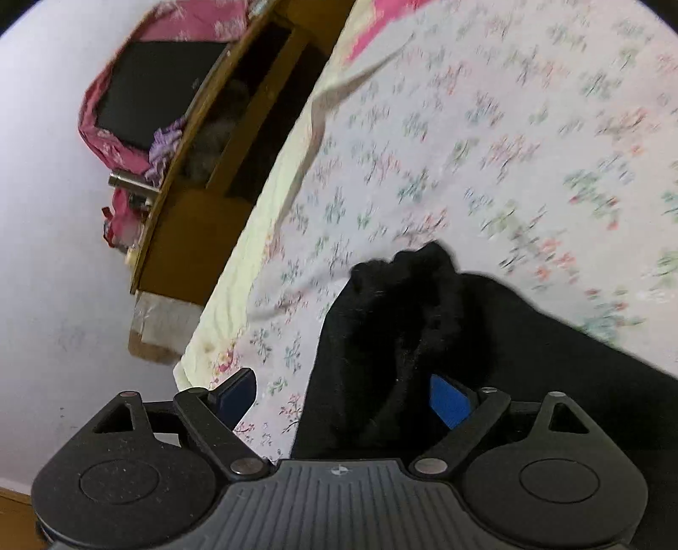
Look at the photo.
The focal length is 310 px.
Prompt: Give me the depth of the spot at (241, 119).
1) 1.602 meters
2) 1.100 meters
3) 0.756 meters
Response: 3)

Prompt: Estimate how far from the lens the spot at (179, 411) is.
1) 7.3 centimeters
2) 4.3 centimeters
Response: 1)

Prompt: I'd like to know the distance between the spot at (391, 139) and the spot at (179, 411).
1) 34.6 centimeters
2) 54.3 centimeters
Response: 1)

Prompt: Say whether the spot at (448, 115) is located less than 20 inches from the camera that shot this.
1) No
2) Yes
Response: 2)

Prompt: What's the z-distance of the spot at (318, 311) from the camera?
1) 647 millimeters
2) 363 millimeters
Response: 2)

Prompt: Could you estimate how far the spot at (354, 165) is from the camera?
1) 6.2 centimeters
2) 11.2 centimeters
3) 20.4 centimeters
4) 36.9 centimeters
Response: 4)

